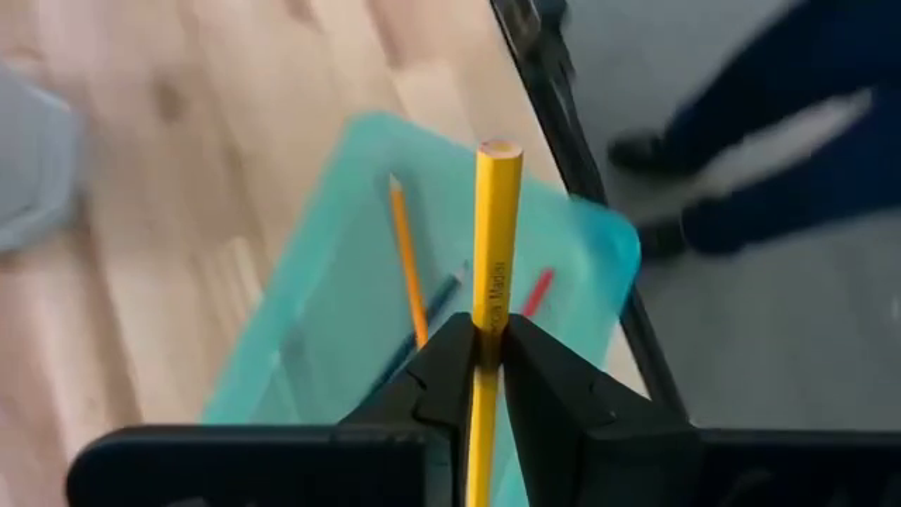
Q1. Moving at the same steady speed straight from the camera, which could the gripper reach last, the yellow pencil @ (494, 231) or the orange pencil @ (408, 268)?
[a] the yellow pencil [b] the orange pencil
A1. [b] the orange pencil

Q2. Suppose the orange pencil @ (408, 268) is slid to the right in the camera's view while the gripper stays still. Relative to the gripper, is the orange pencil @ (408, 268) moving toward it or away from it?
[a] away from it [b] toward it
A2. [b] toward it

